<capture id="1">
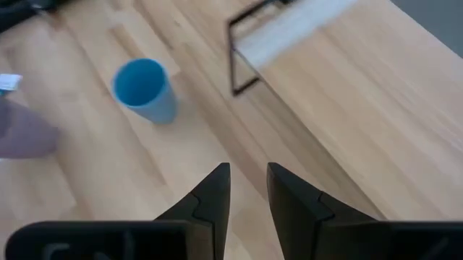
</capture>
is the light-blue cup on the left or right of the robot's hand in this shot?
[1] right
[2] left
[2] left

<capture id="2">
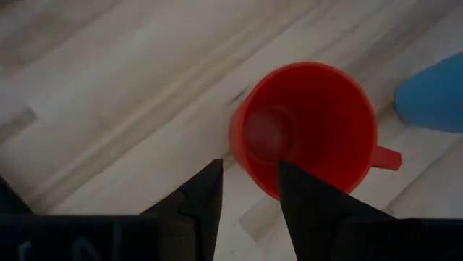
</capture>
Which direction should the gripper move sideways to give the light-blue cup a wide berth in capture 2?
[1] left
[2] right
[1] left

